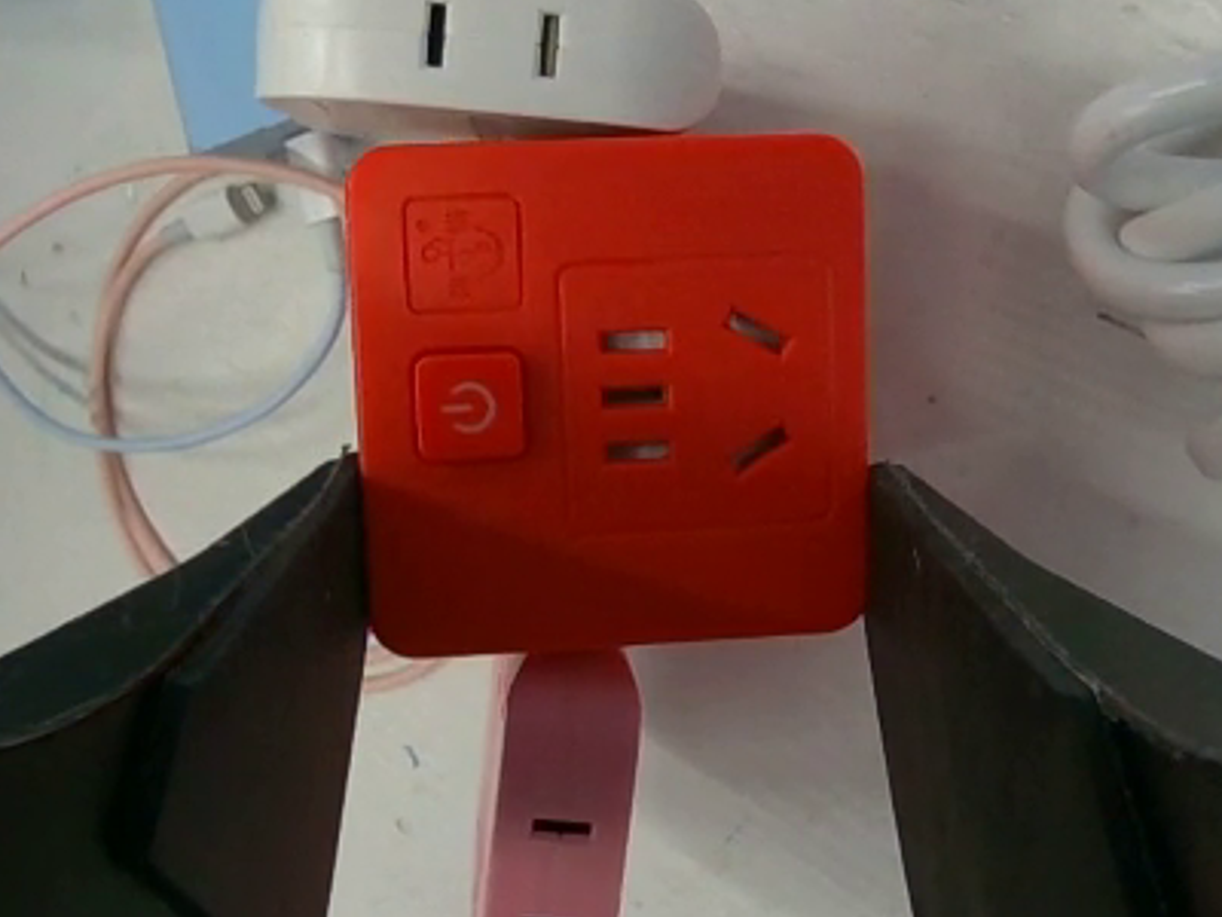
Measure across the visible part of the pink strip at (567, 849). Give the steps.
Actual size ≈ 1.7 cm
Edge pixels: (476, 840), (625, 856)
Size in pixels = √((625 - 476)² + (856 - 840)²) = 150 px
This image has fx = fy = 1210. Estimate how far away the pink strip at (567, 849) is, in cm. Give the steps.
Distance = focal length × actual size / size in pixels = 1210 × 1.7 / 150 = 13.7 cm
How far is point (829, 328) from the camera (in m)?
0.136
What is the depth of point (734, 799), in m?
0.219
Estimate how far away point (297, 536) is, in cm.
11.6
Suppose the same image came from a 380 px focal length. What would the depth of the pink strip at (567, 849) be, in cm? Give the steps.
Distance = focal length × actual size / size in pixels = 380 × 1.7 / 150 = 4.3 cm
